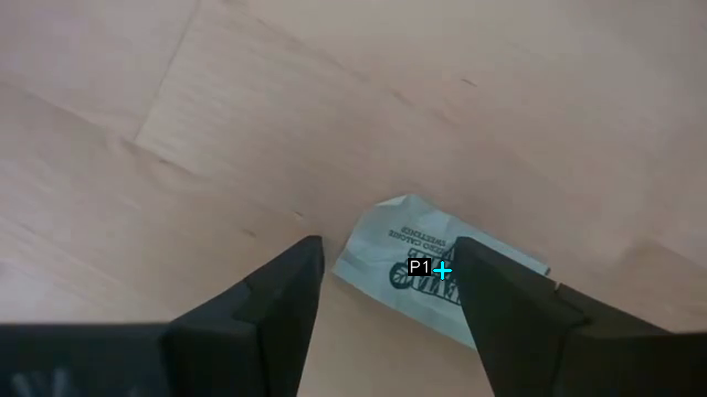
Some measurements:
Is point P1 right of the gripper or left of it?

right

